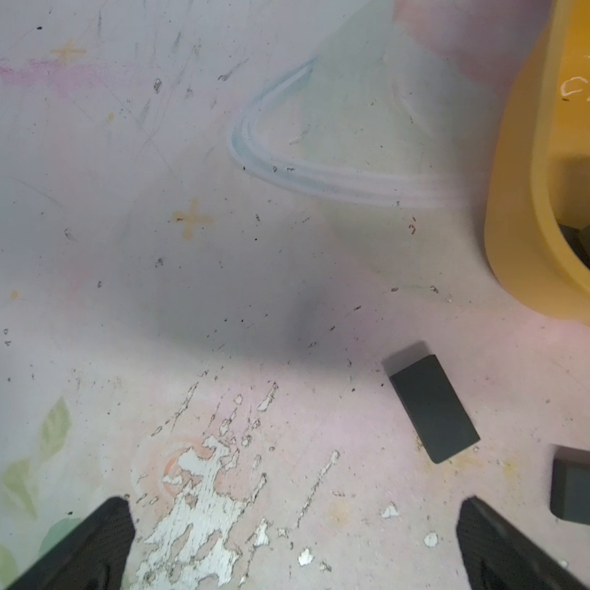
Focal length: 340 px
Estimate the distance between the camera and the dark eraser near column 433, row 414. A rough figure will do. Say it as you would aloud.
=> seventeen centimetres
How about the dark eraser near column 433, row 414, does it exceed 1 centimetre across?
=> yes
